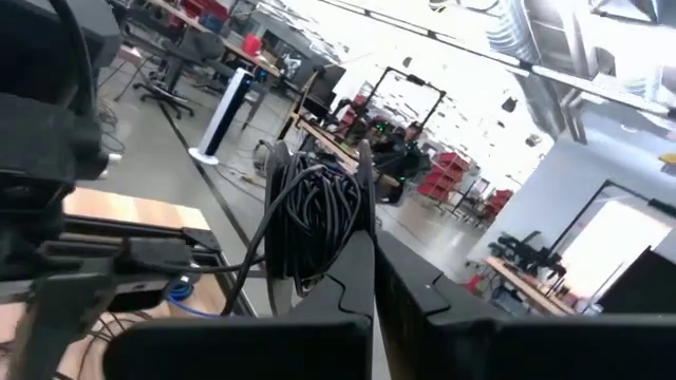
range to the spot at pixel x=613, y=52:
306 centimetres
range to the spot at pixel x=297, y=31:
482 centimetres
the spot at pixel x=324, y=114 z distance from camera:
395 centimetres
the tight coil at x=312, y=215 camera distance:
12 centimetres
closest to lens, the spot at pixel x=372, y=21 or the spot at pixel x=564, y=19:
the spot at pixel x=564, y=19
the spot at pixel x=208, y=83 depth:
539 centimetres
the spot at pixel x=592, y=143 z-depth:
438 centimetres
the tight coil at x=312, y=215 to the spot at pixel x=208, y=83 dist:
589 centimetres
